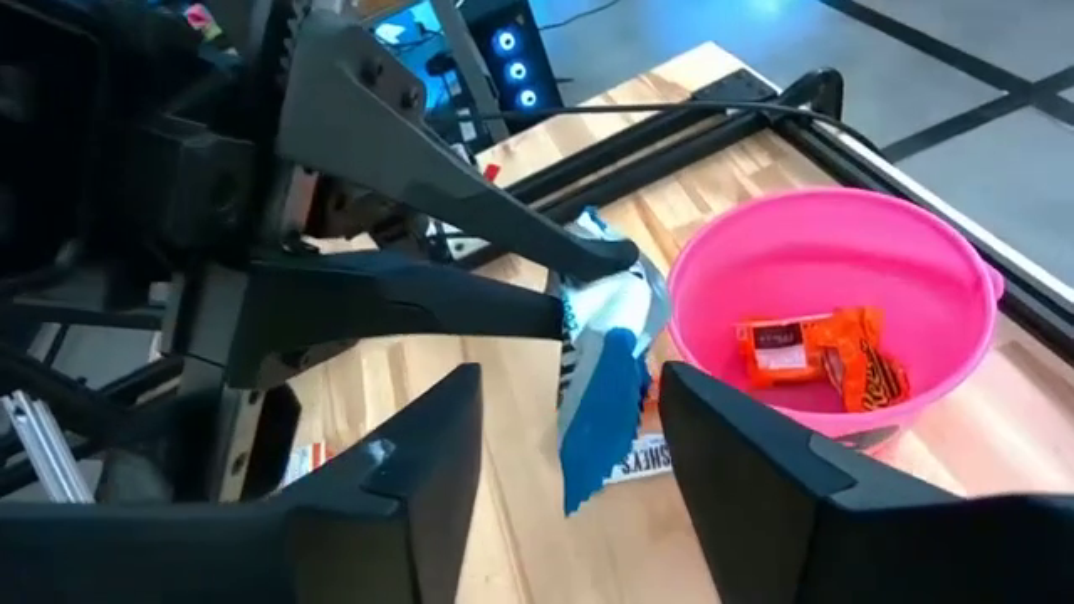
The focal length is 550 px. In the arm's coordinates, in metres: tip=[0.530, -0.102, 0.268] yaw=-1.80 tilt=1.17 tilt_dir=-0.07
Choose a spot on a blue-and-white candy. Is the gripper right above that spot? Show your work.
Blue-and-white candy: at (599, 378)
Where the gripper would land: below the image
Gap right in the image ≈ 0.005 m
Gap up in the image ≈ -0.009 m (measured in the arm's xy plane; from this camera angle, the point appears above the landing spot)
Image right, in the arm's axes = (cos(yaw), sin(yaw)) = (cos(-1.80), sin(-1.80)) = (-0.227, -0.974)
Image up, in the arm's axes = (-sin(yaw), cos(yaw)) = (0.974, -0.227)
Move = gap right · image right + gap up · image up = 0.005 · (-0.227, -0.974) + (-0.009) · (0.974, -0.227) = (-0.010, -0.003) m
Goal = tip + move = (0.530, -0.102) + (-0.010, -0.003) = (0.520, -0.105) m
Distance to move = √((-0.010)² + (-0.003)²) = 0.010 m
Lined up (within 0.02 m)? 0.010 < 0.02, so yes
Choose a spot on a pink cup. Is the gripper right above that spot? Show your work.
Pink cup: at (839, 294)
Where the gripper would land: below the image
Gap right in the image ≈ 0.117 m
Gap up in the image ≈ 0.178 m
Image right, in the arm's axes = (cos(yaw), sin(yaw)) = (cos(-1.80), sin(-1.80)) = (-0.227, -0.974)
Image up, in the arm's axes = (-sin(yaw), cos(yaw)) = (0.974, -0.227)
Move = gap right · image right + gap up · image up = 0.117 · (-0.227, -0.974) + 0.178 · (0.974, -0.227) = (0.147, -0.154) m
Goal = tip + move = (0.530, -0.102) + (0.147, -0.154) = (0.677, -0.256) m
Distance to move = √(0.147² + (-0.154)²) = 0.213 m
Lined up (within 0.02 m)? 0.213 ≥ 0.02, so no
